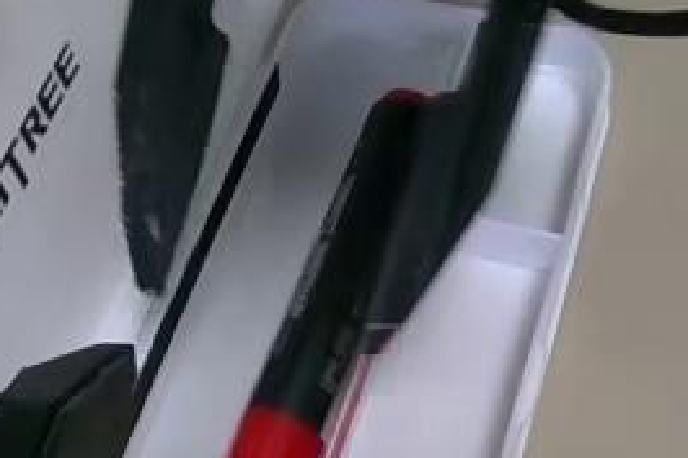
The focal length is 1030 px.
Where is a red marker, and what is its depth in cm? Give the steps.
Position in the image: (272, 451)
Endpoints: (286, 317), (358, 346)
Span in the image = sqrt((358 - 286)**2 + (346 - 317)**2) = 78 px
Real span ~ 1.7 cm
Distance = focal length * real span / span in the image = 1030 * 1.7 / 78 = 22.4 cm
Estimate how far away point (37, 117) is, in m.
0.203
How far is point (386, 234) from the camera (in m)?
0.232
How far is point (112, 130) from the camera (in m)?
0.225
